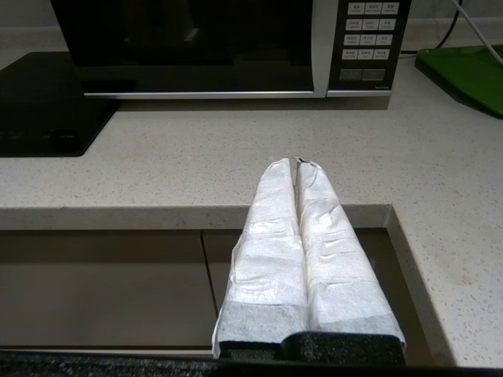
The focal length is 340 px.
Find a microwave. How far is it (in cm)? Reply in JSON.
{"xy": [217, 47], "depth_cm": 48.8}
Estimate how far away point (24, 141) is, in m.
0.485
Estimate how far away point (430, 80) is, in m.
0.642
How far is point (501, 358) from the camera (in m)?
0.250
